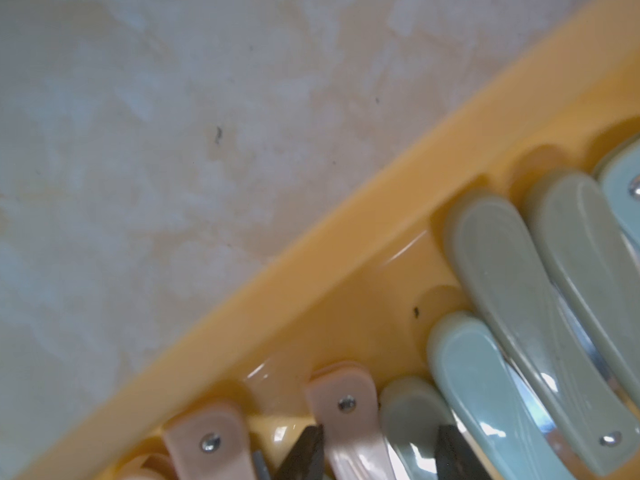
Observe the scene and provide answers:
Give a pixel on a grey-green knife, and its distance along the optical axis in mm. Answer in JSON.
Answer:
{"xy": [411, 411], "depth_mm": 84}

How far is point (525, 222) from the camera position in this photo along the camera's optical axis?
78mm

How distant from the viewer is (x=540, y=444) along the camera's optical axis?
0.263 feet

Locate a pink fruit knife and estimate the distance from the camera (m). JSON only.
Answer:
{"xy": [350, 444], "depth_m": 0.088}

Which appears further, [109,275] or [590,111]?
[109,275]

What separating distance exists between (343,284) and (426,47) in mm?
66

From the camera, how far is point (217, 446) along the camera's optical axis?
0.308 ft

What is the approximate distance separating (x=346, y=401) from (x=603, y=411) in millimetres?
79

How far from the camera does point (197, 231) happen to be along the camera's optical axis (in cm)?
9.9

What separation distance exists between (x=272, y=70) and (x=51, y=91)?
0.061 meters

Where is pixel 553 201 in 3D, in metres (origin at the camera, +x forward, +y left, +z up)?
(0.073, -0.063, 0.010)

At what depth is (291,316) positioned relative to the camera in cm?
9.6

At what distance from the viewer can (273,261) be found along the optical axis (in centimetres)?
9.7

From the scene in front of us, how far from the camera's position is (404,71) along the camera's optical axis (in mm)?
84

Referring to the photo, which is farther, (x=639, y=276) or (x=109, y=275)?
(x=109, y=275)

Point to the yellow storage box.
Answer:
[396,187]

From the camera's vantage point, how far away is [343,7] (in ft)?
0.275

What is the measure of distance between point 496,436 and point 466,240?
0.057m

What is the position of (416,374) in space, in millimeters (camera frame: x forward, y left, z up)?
(89, -31, -40)
